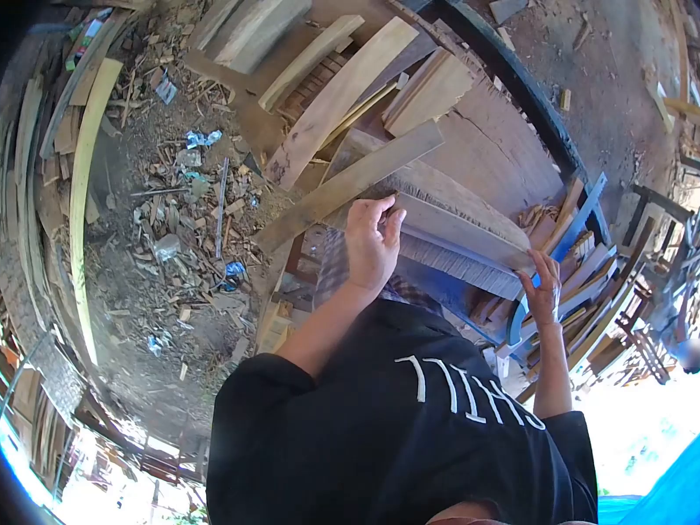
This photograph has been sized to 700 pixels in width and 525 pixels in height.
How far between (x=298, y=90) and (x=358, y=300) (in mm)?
329

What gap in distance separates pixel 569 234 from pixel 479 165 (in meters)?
0.294

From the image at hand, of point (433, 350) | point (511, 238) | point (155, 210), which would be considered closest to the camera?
point (433, 350)

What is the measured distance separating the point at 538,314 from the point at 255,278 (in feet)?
4.042

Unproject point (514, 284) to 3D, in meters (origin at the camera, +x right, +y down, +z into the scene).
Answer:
(0.334, 0.045, 0.474)

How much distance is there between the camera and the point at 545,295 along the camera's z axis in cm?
37.8

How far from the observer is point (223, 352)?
5.465 feet

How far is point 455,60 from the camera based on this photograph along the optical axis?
337 millimetres

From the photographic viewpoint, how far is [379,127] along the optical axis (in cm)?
40.5

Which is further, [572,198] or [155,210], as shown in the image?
[155,210]

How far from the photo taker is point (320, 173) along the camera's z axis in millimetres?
437

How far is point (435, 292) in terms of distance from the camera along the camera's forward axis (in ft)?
1.870

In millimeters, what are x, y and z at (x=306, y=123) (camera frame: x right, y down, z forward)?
(-61, -185, 325)

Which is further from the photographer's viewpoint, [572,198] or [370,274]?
[572,198]

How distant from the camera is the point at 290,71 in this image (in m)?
0.331

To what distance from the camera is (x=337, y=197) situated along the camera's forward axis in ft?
1.223

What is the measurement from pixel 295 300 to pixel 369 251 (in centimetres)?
54.8

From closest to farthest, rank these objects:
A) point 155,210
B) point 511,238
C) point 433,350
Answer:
1. point 433,350
2. point 511,238
3. point 155,210

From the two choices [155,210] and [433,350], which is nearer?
[433,350]

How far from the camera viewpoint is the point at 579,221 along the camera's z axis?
1.531ft

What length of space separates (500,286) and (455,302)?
0.135 metres

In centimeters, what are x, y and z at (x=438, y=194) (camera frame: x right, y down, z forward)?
(13.5, -10.6, 39.1)

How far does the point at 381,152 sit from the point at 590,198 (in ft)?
1.863
